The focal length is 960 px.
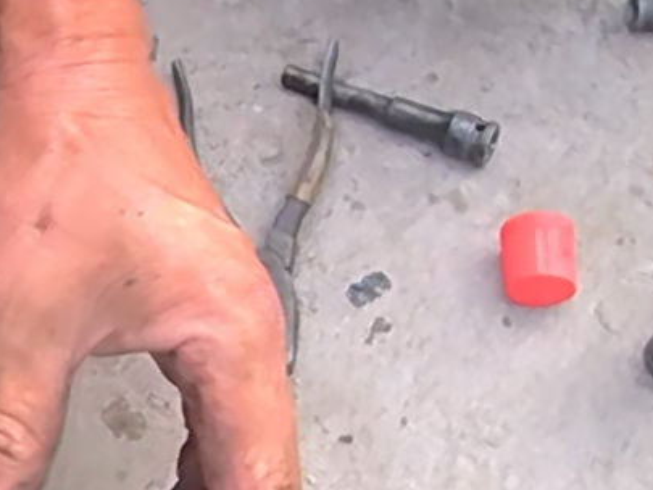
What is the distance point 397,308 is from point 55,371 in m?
0.24

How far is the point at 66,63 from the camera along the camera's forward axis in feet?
0.82

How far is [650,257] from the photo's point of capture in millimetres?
479

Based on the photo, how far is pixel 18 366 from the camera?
23.0 centimetres

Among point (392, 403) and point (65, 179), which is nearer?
point (65, 179)

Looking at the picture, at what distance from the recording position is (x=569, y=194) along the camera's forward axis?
497 millimetres

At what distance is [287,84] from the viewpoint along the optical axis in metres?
0.53

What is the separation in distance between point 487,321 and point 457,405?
0.05 metres

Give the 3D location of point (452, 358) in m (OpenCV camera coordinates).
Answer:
(0.058, 0.052, 0.445)

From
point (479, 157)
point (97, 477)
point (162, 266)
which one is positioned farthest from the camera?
point (479, 157)

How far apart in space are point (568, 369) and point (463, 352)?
0.159 ft

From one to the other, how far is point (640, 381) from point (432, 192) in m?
0.14

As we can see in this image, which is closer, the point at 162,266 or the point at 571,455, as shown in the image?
the point at 162,266

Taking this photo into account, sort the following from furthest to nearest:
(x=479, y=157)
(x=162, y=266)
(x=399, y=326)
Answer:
(x=479, y=157)
(x=399, y=326)
(x=162, y=266)

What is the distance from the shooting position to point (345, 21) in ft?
1.85

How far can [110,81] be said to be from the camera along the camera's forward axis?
0.839ft

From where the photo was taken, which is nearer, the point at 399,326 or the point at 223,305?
the point at 223,305

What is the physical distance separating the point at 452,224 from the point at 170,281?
0.903 feet

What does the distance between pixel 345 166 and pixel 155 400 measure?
159 millimetres

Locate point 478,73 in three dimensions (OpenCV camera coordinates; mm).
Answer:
(86, -97, 546)

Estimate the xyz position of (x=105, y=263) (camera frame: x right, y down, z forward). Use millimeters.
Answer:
(-54, 5, 234)

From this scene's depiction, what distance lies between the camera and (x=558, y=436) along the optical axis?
0.42 metres

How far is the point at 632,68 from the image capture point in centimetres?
54.8
